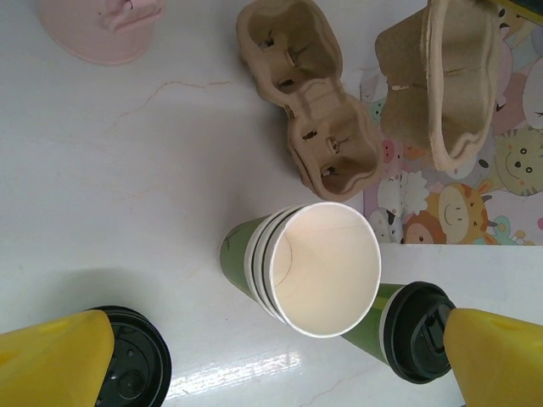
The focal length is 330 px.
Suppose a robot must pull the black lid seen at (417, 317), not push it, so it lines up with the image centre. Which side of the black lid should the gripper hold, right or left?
left
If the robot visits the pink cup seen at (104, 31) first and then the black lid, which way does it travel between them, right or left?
right
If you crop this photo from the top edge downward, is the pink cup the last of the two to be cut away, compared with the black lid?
no
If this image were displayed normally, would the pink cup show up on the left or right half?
left
